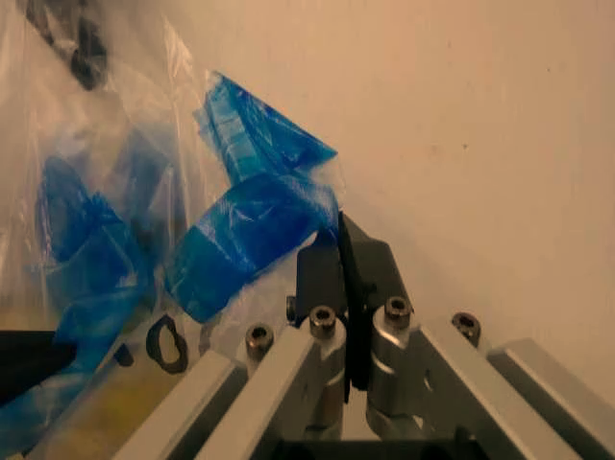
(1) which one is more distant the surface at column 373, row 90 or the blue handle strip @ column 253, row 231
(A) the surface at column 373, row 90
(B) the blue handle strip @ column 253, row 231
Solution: A
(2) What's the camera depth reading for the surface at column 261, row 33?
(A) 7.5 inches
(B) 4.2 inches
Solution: A
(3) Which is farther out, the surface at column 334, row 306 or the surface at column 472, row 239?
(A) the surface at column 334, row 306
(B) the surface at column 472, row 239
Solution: B
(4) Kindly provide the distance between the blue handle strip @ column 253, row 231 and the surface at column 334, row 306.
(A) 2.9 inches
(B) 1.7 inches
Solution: B
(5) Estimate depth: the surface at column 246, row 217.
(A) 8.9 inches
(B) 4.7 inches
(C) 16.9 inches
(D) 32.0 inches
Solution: B
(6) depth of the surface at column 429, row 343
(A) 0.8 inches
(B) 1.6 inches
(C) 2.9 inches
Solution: C
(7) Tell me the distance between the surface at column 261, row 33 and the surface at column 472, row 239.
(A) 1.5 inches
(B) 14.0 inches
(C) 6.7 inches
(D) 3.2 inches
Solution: C
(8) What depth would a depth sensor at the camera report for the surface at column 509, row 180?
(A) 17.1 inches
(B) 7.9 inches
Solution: B
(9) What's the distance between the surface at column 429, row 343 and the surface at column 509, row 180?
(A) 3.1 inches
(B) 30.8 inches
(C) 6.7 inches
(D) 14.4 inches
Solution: C
